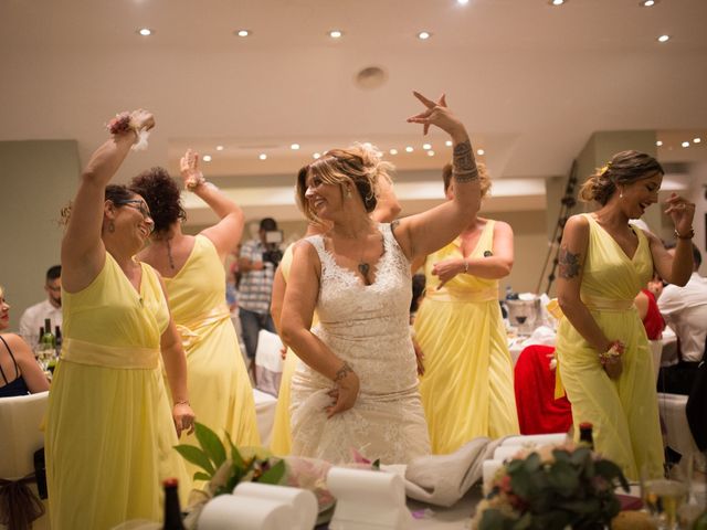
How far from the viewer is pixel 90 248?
7.04 feet

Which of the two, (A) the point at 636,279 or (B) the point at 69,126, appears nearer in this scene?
(A) the point at 636,279

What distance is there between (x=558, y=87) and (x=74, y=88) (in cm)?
432

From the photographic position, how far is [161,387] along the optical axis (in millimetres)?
2449

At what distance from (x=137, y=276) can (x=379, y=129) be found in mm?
5895

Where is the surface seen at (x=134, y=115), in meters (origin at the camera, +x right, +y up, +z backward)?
(-0.58, 0.39, -2.18)

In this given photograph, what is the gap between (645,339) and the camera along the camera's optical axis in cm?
294

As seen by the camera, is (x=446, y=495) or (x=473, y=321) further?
(x=473, y=321)

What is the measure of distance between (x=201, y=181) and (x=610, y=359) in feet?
5.93

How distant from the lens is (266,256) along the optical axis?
28.0 ft

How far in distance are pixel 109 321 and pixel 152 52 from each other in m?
5.22

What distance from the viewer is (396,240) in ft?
8.30

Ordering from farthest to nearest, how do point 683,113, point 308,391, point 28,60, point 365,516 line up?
point 28,60
point 683,113
point 308,391
point 365,516

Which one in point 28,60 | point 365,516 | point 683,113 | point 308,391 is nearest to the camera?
point 365,516

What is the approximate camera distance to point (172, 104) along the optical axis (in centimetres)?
750

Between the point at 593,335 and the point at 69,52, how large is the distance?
18.0 ft

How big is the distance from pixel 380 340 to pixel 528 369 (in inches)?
76.3

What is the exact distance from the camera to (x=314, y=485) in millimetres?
1655

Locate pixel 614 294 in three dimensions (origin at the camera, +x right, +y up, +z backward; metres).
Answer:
(0.92, -0.10, -2.91)

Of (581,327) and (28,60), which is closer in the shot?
(581,327)

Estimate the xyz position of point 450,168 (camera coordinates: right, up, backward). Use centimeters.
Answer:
(47, 47, -398)

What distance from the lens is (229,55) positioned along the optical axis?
23.3 ft

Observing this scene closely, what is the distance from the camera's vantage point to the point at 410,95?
777cm
